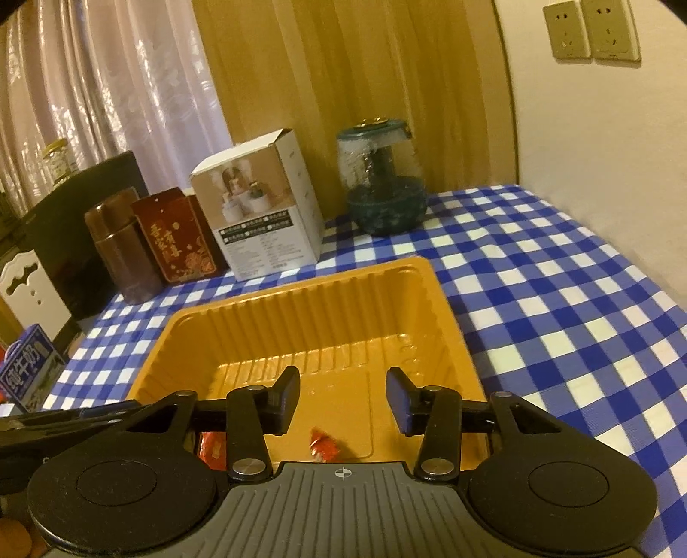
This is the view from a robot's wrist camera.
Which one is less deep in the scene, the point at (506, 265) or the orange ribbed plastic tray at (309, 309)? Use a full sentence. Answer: Depth-wise, of the point at (506, 265) and the orange ribbed plastic tray at (309, 309), the nearer is the orange ribbed plastic tray at (309, 309).
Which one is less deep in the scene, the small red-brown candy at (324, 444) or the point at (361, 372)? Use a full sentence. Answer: Depth-wise, of the small red-brown candy at (324, 444) and the point at (361, 372), the nearer is the small red-brown candy at (324, 444).
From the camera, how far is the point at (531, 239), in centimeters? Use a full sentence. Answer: The camera is separated from the point at (531, 239) by 38.3 cm.
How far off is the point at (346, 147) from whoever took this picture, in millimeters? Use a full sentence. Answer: The camera sees the point at (346, 147) at a depth of 414 mm.
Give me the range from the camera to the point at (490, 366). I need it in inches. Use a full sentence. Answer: The distance from the camera to the point at (490, 366) is 9.8 in.
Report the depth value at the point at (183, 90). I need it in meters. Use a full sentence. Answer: Relative to the camera, the point at (183, 90) sits at a depth of 1.081 m.
